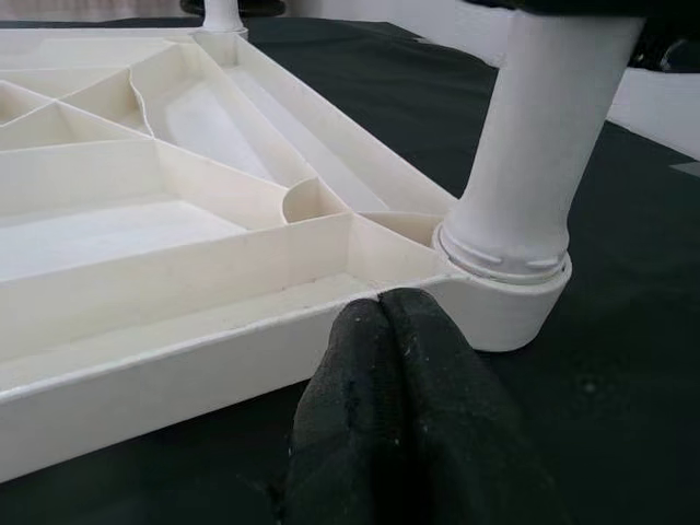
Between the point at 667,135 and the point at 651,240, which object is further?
the point at 667,135

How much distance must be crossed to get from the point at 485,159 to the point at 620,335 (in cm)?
11.1

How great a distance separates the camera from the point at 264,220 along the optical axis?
24.3cm

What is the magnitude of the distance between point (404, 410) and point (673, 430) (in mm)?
159

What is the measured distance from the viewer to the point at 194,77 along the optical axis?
1.460ft

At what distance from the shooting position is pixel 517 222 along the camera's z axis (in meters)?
0.170

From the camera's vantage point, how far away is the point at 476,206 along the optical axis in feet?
0.577

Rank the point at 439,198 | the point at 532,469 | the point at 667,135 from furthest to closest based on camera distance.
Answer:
the point at 667,135 → the point at 439,198 → the point at 532,469

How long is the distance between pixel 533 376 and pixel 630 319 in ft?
0.231

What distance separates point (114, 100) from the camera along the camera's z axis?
34.4cm

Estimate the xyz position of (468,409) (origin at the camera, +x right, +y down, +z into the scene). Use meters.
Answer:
(0.016, 0.020, 0.061)

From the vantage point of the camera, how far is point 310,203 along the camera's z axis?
0.236 m

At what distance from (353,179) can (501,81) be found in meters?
0.157

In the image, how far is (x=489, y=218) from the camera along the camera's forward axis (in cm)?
17.3

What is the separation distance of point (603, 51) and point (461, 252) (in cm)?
8.3

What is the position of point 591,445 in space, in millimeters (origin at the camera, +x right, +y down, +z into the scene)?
(87, 65, 159)

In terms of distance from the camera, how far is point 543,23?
133 mm

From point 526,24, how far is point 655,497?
0.159m

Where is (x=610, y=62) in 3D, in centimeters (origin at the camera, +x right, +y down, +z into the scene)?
(8.0, -6.2, 13.4)

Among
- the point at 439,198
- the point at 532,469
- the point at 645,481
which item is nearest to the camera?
the point at 532,469

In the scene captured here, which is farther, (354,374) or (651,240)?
(651,240)

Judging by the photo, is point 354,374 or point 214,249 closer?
point 354,374

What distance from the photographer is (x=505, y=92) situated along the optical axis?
0.151m
